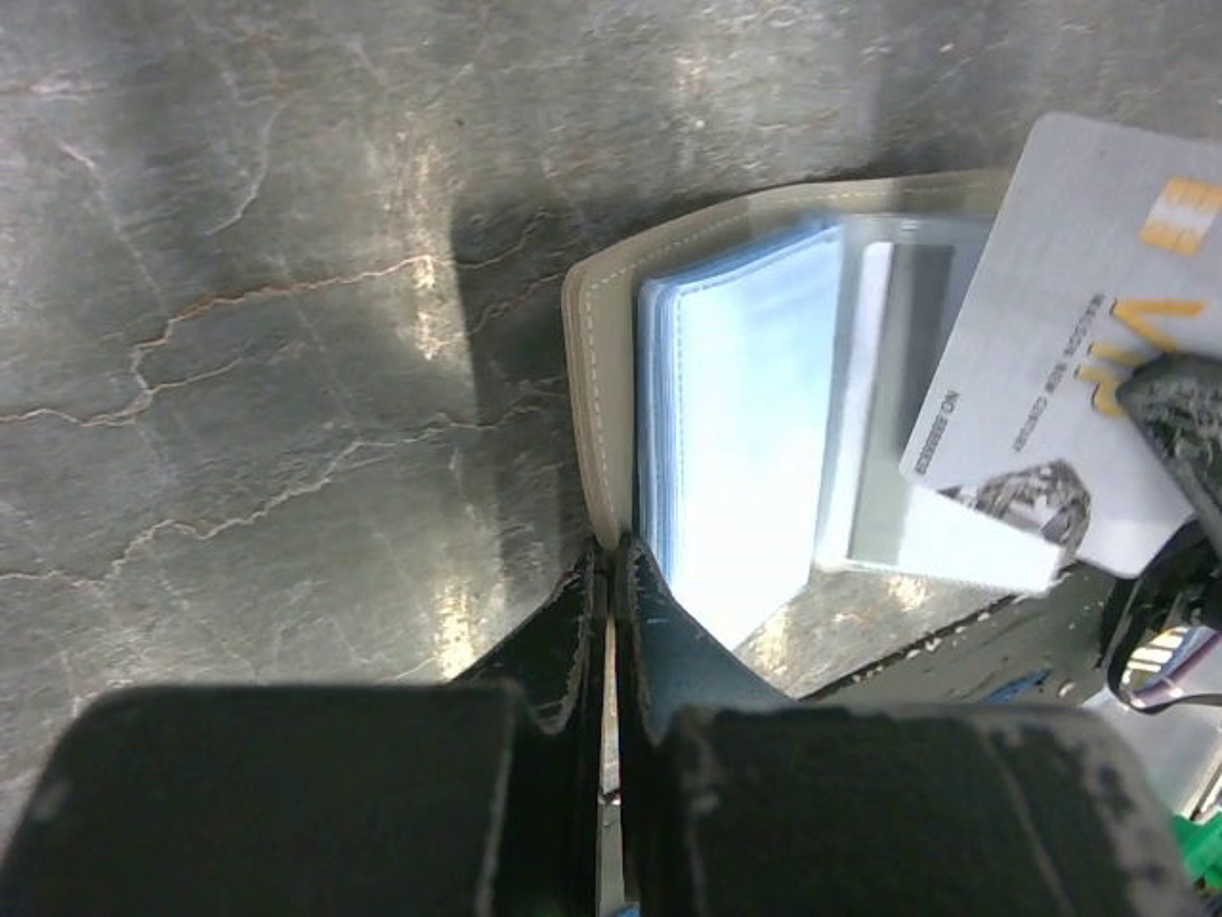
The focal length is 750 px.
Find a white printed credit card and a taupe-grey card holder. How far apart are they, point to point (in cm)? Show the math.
White printed credit card: pixel (1096, 277), depth ≈ 13.2 cm
Taupe-grey card holder: pixel (600, 287), depth ≈ 12.3 cm
Offset across the image ≈ 8.9 cm
Depth offset = 13.2 - 12.3 = 0.9 cm
Total distance = √(offset across the image² + depth offset²) = √(8.9² + 0.9²) = 8.9 cm
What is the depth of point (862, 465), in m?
0.184
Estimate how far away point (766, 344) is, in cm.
14.7
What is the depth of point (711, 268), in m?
0.133
